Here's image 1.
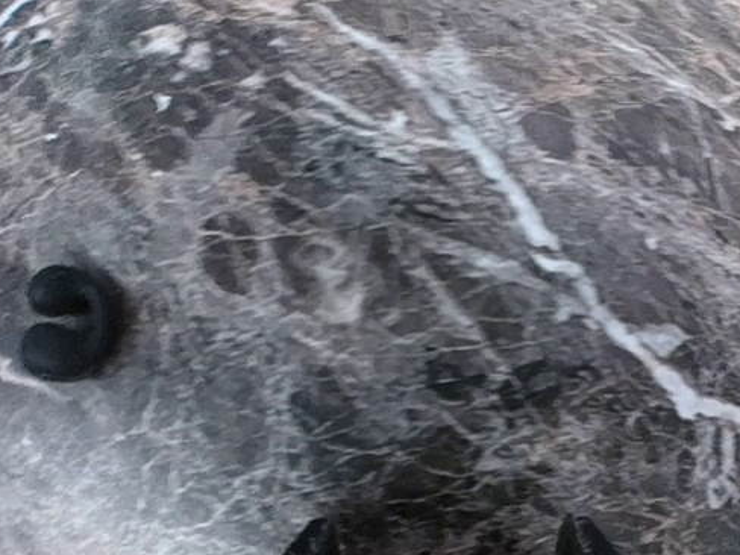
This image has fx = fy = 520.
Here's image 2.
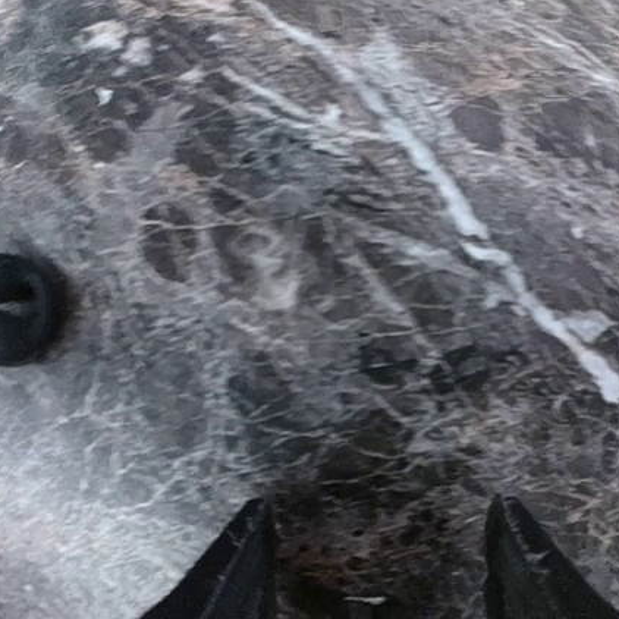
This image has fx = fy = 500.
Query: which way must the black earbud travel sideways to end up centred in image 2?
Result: Right.
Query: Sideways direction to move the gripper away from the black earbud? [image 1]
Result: Right.
